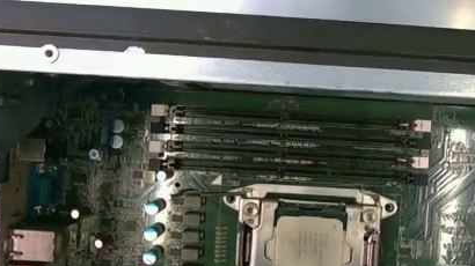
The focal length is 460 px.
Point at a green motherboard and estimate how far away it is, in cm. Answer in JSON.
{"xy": [473, 235], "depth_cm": 27.9}
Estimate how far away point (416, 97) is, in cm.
13.2
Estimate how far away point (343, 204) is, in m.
0.272
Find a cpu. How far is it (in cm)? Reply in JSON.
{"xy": [311, 251], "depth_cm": 26.9}
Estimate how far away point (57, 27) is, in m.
0.123
